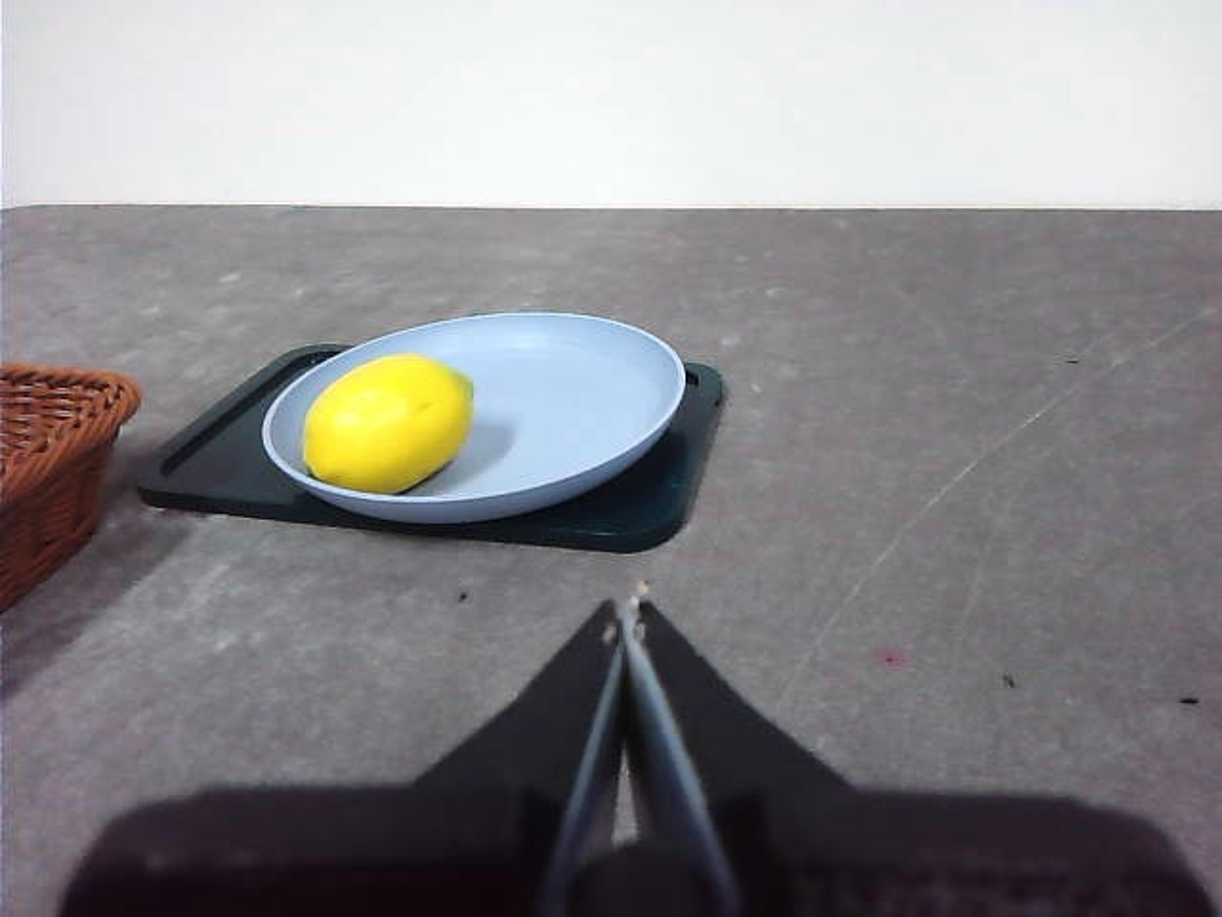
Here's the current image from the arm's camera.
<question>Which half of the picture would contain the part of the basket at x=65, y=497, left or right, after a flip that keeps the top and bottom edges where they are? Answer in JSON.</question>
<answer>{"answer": "right"}</answer>
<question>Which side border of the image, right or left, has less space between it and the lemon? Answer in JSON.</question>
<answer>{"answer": "left"}</answer>
